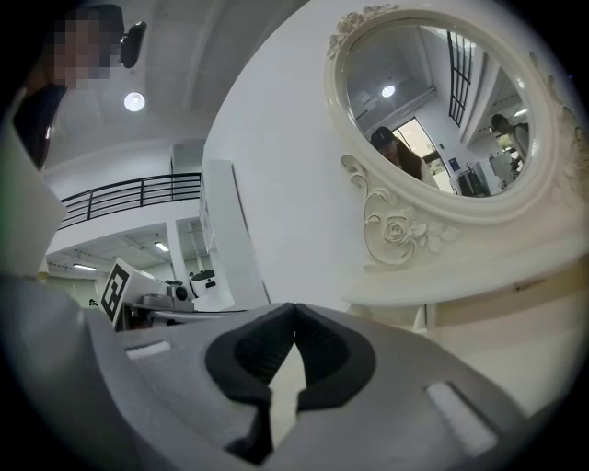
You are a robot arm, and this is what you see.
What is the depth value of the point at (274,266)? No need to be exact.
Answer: ~0.82 meters
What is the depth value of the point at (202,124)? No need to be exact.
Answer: ~3.12 meters
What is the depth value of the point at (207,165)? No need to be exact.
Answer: ~0.98 meters
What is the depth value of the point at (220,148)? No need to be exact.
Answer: ~1.39 meters
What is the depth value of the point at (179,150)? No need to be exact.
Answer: ~3.25 meters
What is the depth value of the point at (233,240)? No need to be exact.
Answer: ~0.96 meters
